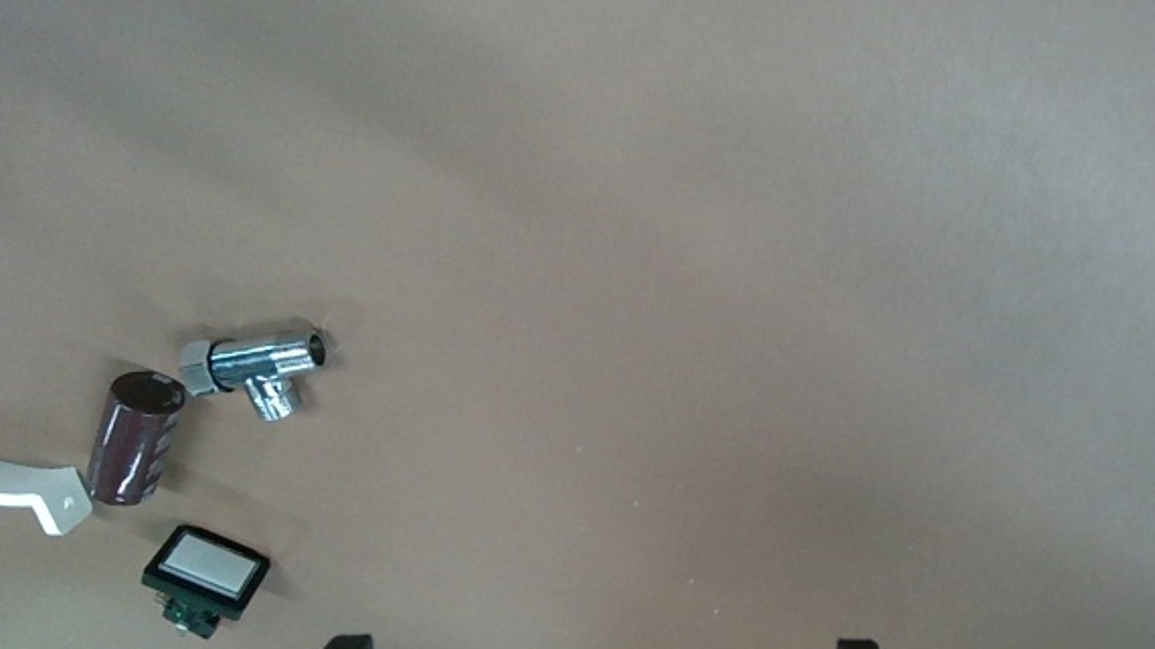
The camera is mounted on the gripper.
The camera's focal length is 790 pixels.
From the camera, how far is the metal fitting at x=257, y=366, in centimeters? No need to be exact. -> Depth: 34 cm.
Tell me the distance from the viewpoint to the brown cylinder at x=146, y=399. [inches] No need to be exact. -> The camera is 14 in from the brown cylinder at x=146, y=399.
